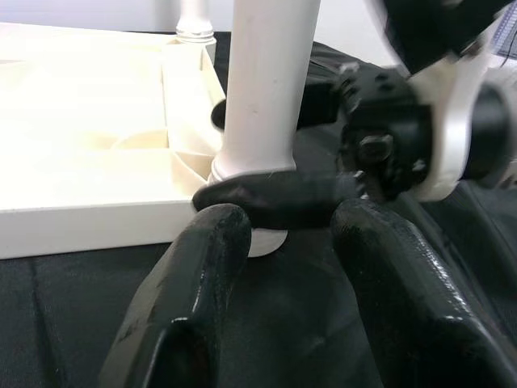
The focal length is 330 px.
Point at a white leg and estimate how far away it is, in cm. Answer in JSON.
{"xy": [273, 30], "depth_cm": 12.0}
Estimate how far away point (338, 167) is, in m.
0.15
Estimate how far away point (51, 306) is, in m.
0.15
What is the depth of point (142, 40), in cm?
35.6
